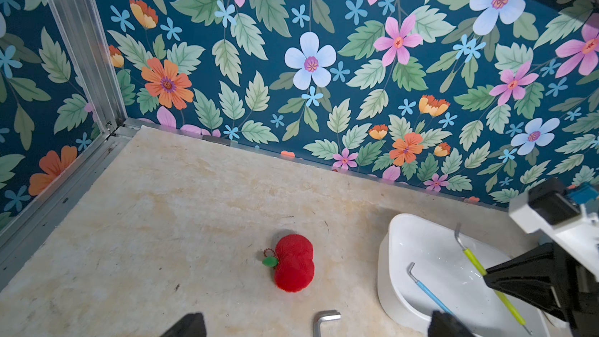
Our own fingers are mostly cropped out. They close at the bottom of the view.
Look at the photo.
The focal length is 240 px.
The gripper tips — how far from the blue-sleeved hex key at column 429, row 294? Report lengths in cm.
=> 35.0
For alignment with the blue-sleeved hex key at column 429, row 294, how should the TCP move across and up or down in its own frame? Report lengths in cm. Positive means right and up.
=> 17.0, -22.5
